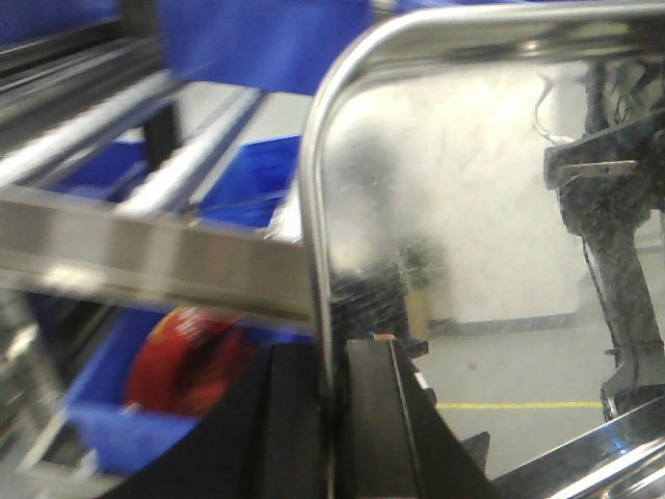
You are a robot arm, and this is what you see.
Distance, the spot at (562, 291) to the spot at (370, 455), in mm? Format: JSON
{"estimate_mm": 120}
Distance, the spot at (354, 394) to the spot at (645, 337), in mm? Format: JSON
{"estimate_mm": 138}
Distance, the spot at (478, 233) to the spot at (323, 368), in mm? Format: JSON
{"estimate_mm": 82}
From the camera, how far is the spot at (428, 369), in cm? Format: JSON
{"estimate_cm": 16.2}
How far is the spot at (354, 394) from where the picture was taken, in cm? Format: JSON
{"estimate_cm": 8.9}
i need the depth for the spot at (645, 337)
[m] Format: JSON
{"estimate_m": 0.178}
